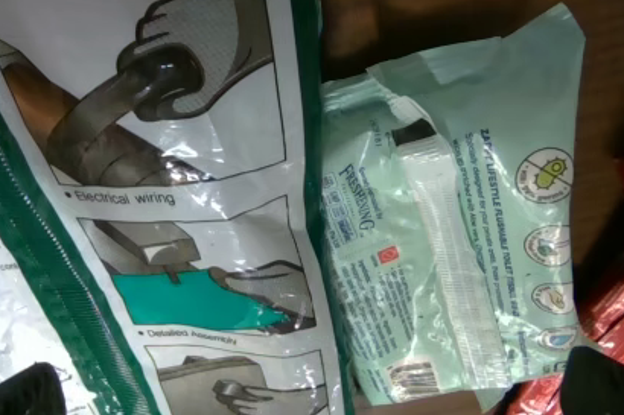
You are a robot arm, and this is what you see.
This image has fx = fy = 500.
the packet located at (449, 160) span across (millimeters): 56
